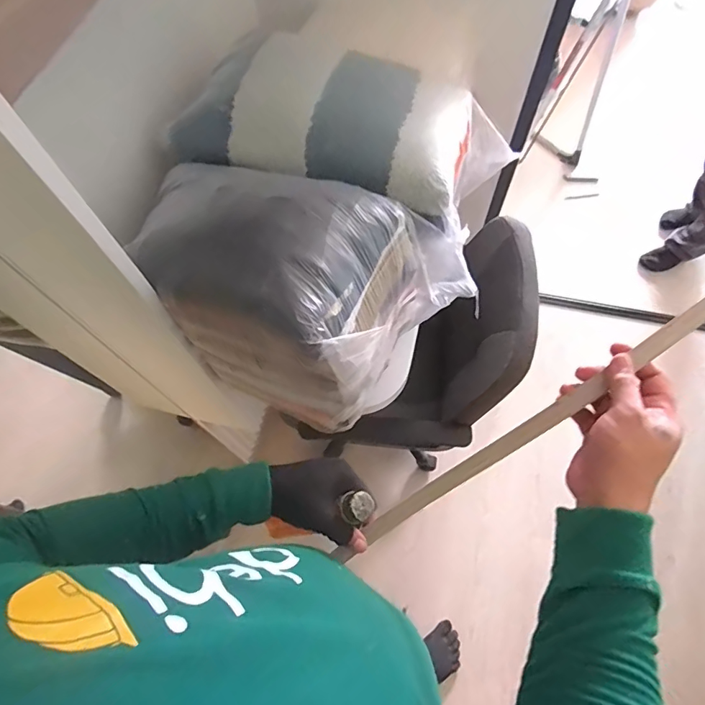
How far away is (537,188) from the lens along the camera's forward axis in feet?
6.502

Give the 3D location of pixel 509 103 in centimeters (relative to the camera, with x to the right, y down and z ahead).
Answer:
(32.7, -51.7, 94.9)

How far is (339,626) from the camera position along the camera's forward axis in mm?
340

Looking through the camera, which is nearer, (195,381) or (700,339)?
(195,381)

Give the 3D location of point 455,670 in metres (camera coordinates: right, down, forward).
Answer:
(0.280, 0.861, 1.237)

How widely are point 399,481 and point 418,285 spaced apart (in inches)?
40.00

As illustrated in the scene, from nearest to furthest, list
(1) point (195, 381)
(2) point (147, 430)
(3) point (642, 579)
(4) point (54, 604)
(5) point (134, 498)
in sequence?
(4) point (54, 604), (3) point (642, 579), (5) point (134, 498), (1) point (195, 381), (2) point (147, 430)

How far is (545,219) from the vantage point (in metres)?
1.957

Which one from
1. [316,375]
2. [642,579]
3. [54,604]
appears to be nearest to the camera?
[54,604]

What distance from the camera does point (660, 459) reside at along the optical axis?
361 millimetres

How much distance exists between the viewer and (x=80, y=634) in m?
0.227

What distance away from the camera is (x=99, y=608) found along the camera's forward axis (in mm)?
245

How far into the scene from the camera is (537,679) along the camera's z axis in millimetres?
342

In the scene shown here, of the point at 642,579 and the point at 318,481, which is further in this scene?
the point at 318,481

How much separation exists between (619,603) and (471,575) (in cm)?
115.5

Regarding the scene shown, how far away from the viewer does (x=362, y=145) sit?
25.89 inches

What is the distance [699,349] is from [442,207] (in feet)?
5.088

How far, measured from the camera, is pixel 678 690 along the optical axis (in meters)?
1.395

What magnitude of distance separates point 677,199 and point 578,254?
1.433 ft

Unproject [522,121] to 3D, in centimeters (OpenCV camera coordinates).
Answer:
(37.6, -51.0, 100.9)

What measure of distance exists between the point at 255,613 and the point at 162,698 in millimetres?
98

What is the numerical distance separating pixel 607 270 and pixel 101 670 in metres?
2.028

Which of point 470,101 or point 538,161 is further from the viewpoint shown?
point 538,161
